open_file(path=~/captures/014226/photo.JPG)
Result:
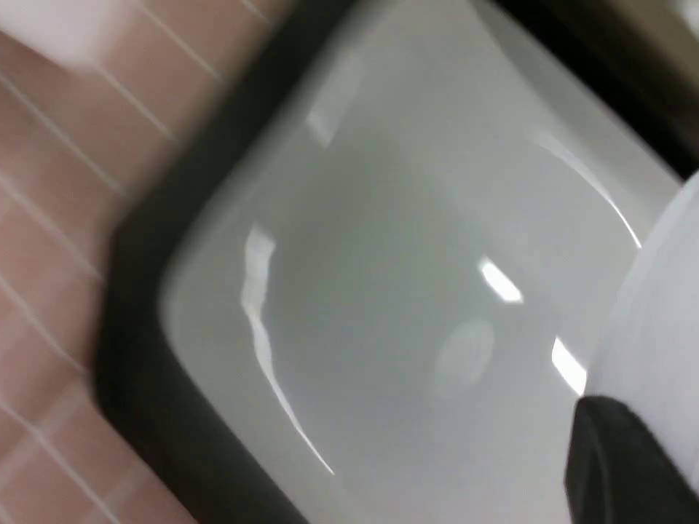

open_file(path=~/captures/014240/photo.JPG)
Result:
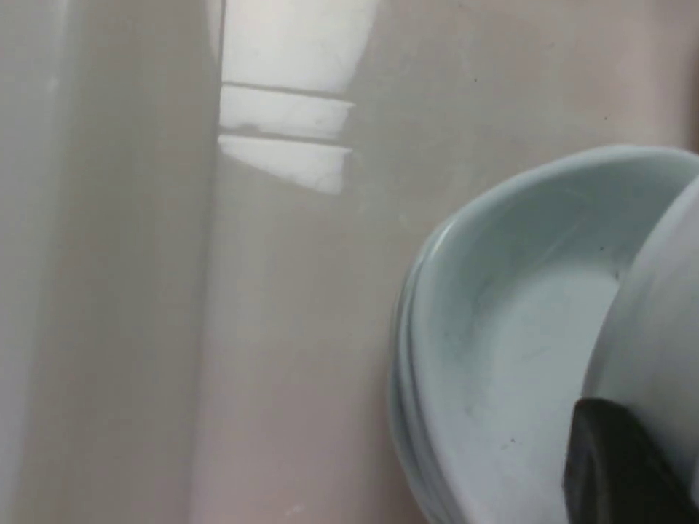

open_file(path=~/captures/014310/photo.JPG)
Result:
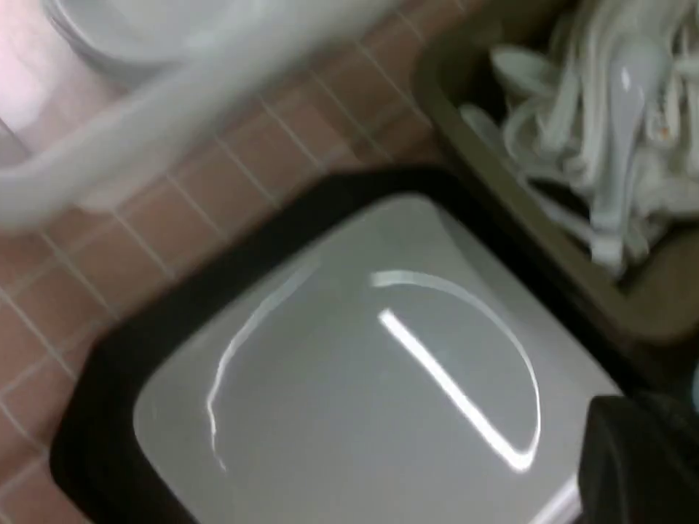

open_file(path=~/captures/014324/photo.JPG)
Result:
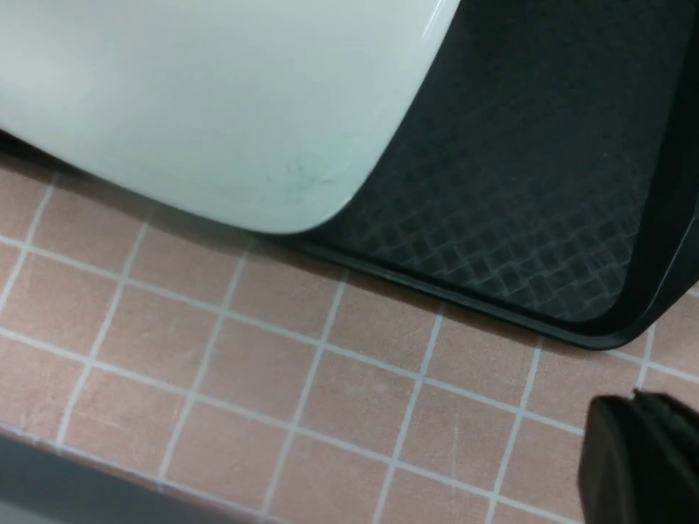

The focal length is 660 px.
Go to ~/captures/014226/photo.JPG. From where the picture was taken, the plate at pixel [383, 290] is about 33.3 centimeters away.
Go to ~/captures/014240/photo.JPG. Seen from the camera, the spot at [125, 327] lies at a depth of 21.1 centimeters.
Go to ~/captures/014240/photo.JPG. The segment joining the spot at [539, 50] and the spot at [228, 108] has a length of 12.0 centimeters.
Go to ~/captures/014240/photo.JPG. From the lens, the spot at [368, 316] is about 21.9 centimeters away.
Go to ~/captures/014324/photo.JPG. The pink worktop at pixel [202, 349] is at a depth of 31.4 centimeters.
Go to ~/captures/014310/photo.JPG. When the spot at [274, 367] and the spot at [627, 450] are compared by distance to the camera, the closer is the spot at [627, 450].
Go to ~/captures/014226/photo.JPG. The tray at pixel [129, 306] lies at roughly 33.9 centimeters from the camera.
